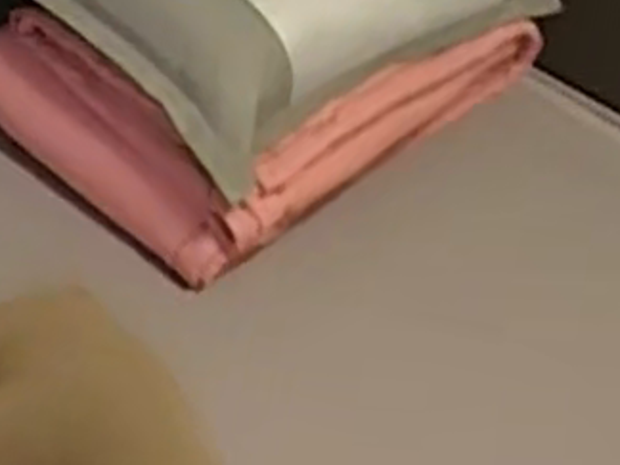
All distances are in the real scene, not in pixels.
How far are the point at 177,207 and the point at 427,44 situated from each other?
0.373 metres

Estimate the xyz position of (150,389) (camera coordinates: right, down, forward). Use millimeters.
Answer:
(-145, 142, 1170)

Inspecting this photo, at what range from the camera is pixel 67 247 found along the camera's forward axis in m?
1.474

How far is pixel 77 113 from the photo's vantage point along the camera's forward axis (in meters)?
1.494

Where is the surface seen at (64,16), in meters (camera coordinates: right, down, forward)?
(-0.280, -0.246, 1.467)

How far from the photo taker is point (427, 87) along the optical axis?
1672mm

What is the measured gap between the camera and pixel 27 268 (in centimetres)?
145.4

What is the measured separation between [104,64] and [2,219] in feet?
0.702

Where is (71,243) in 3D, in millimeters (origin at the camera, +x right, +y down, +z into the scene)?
(-274, 13, 1476)

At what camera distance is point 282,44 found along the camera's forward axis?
1.457m

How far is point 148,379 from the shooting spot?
117.2 cm

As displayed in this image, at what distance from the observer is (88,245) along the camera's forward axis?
1.475m

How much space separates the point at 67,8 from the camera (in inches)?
57.66

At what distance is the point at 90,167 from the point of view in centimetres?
149.8
